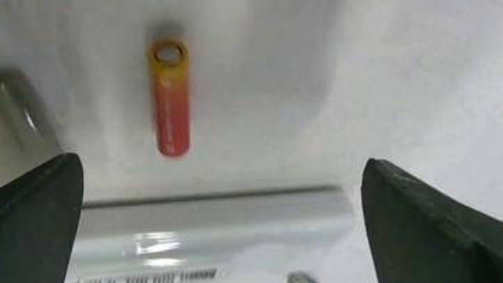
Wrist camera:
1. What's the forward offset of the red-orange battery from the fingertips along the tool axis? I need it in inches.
0.5 inches
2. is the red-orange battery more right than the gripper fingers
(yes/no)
no
